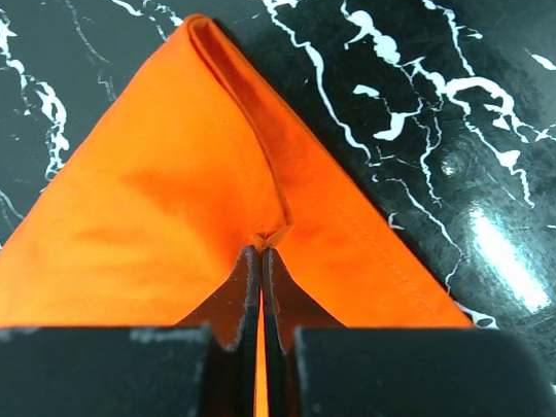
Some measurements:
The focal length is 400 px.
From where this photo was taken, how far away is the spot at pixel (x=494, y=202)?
It's 7.2 inches away.
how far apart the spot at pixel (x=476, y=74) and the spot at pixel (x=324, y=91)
approx 2.5 inches
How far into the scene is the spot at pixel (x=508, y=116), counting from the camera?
I'd say 6.7 inches.
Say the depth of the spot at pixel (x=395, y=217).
Somewhere near 7.8 inches.
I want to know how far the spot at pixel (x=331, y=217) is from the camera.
It's roughly 7.9 inches from the lens.
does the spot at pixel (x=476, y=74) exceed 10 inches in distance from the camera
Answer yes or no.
no
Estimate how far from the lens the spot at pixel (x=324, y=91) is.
The depth is 7.5 inches.
